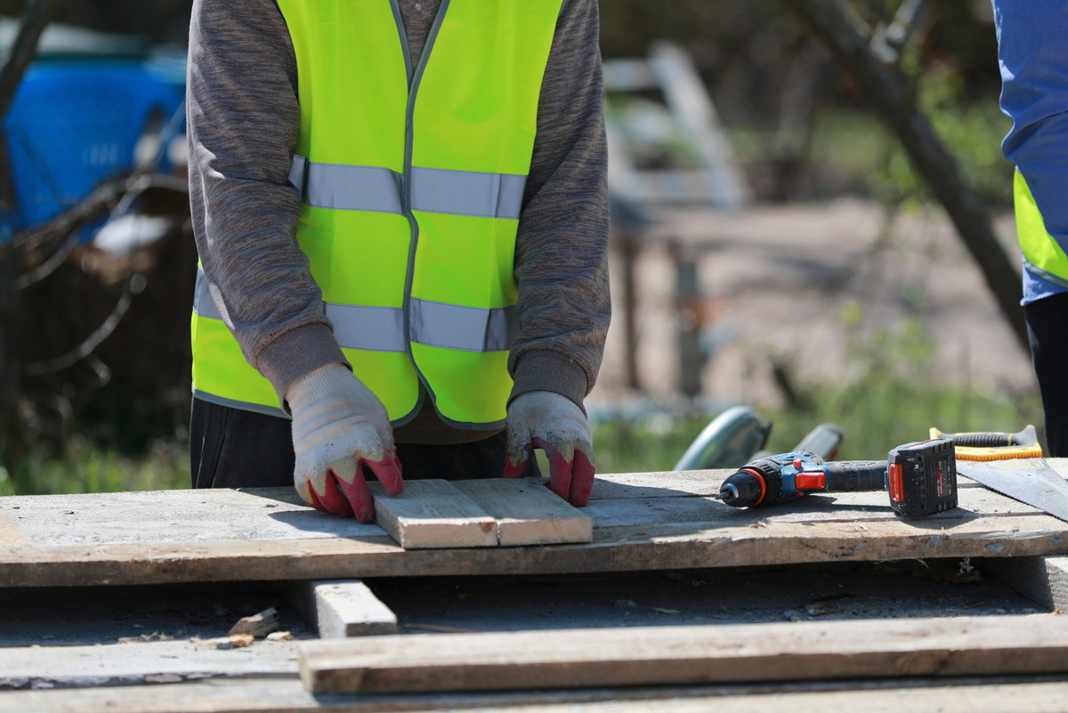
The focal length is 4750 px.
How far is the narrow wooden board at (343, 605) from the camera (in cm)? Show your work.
Endpoints: (288, 586), (398, 630)
Actual size: about 11.3 cm
Apparent size = sqrt((398 - 288)^2 + (630 - 586)^2) = 118 px
Distance from the camera = focal length * actual size / apparent size = 4750 * 11.3 / 118 = 454.9 cm
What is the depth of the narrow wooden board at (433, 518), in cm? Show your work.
Endpoints: (376, 523), (494, 519)
Actual size: about 11.5 cm
Apparent size = sqrt((494 - 376)^2 + (523 - 519)^2) = 118 px
Distance from the camera = focal length * actual size / apparent size = 4750 * 11.5 / 118 = 462.9 cm
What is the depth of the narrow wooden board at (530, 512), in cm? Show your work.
Endpoints: (452, 483), (592, 539)
Actual size: about 14.7 cm
Apparent size = sqrt((592 - 452)^2 + (539 - 483)^2) = 151 px
Distance from the camera = focal length * actual size / apparent size = 4750 * 14.7 / 151 = 462.4 cm
